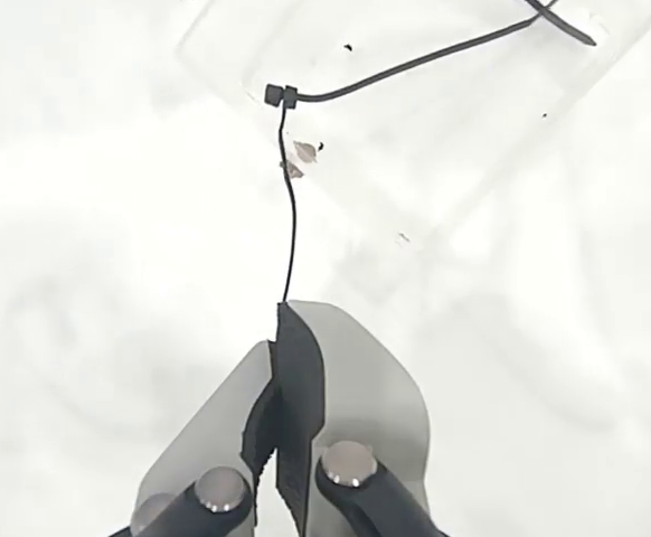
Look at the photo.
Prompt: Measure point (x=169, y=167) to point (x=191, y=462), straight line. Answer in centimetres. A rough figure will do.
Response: 14

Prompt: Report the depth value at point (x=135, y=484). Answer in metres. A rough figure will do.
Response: 0.22

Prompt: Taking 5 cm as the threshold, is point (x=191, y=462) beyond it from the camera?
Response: Yes.

